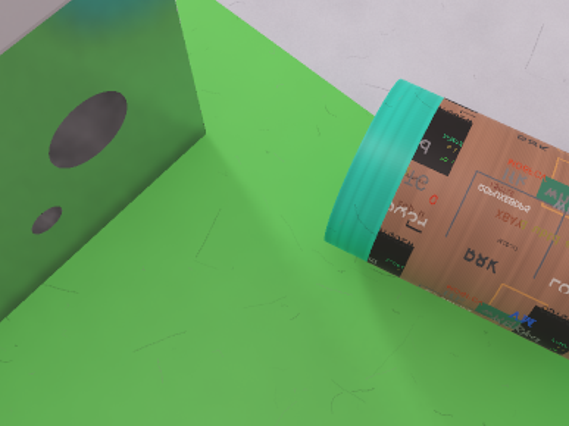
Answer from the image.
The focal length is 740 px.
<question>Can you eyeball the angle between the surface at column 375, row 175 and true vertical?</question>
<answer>approx. 61 degrees</answer>
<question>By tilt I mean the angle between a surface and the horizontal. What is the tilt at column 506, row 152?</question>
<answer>approx. 19 degrees</answer>
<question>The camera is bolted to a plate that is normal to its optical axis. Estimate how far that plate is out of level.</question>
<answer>approx. 21 degrees</answer>
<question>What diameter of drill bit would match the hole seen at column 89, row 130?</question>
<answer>approx. 0.027 meters</answer>
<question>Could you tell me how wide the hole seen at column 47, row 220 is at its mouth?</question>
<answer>approx. 0.011 meters</answer>
